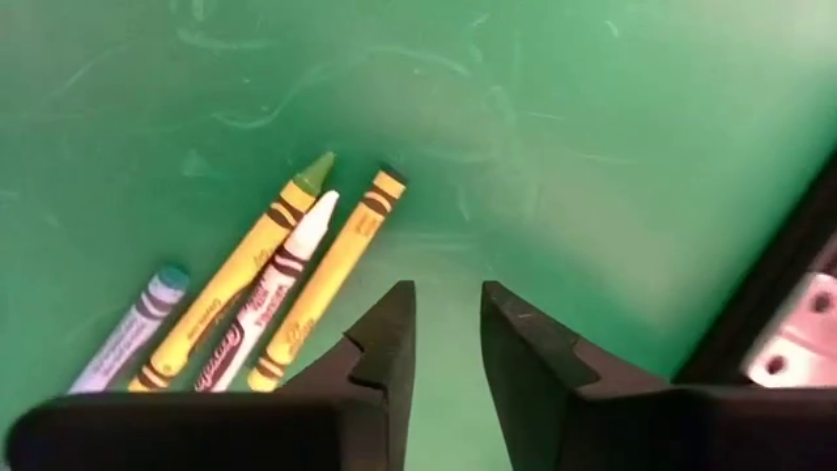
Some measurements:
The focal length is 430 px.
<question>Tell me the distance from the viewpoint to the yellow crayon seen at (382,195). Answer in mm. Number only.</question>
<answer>125</answer>
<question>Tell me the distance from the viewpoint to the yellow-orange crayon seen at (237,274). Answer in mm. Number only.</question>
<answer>120</answer>
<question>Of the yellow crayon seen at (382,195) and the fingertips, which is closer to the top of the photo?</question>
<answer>the yellow crayon seen at (382,195)</answer>
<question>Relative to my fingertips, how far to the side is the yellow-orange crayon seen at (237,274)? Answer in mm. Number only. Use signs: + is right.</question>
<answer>-61</answer>
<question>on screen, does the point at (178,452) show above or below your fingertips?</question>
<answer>below</answer>
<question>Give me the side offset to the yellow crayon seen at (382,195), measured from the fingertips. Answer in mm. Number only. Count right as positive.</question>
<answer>-21</answer>
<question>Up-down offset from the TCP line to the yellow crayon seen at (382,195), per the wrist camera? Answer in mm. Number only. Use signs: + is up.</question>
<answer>22</answer>
